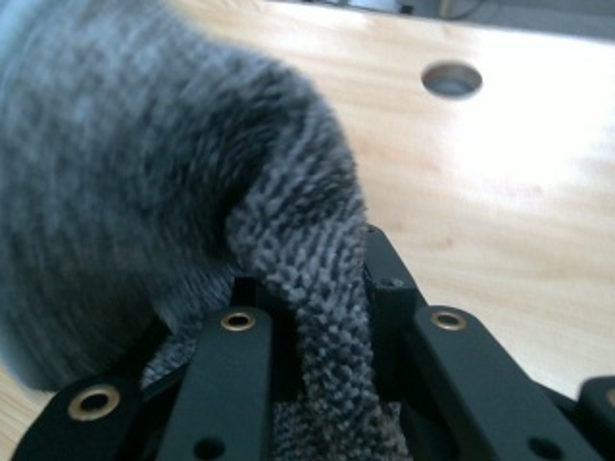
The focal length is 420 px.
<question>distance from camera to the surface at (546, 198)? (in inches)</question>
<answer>I'd say 11.4 in.</answer>
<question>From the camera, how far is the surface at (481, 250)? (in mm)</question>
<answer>Roughly 271 mm.</answer>
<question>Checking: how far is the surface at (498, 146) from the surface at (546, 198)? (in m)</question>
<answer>About 0.054 m.</answer>
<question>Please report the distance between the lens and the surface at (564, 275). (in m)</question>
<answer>That's 0.258 m.</answer>
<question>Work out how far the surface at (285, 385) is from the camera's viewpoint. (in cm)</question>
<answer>Looks like 8.0 cm.</answer>
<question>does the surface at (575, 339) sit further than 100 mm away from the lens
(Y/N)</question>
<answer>Y</answer>
